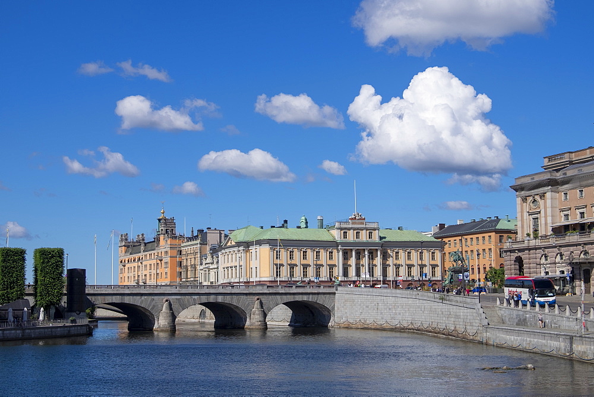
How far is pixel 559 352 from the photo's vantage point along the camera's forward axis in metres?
70.1

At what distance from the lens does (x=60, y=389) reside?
6300 cm

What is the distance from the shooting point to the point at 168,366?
75812 mm

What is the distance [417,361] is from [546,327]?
41.9 feet

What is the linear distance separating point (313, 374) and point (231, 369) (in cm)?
828

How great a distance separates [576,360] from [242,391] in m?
27.2

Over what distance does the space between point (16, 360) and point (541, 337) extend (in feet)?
157

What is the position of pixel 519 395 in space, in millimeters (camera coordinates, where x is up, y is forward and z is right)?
(-13199, 56500, 14911)

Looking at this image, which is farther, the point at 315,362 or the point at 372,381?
the point at 315,362

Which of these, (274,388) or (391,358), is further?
(391,358)

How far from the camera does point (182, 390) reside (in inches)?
2454

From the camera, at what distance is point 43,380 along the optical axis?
6712 cm

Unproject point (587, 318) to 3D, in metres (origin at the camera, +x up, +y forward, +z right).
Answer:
(-10.24, 72.12, 24.83)

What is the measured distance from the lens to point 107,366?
7550cm

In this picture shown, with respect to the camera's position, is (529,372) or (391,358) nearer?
(529,372)

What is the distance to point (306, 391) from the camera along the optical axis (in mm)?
60375

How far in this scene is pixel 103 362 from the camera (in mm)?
78500

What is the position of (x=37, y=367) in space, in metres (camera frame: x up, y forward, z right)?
(-14.79, 73.75, -22.74)

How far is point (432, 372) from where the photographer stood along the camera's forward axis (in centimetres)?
6875

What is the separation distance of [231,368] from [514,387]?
26.2 metres

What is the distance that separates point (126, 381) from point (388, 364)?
76.3 feet
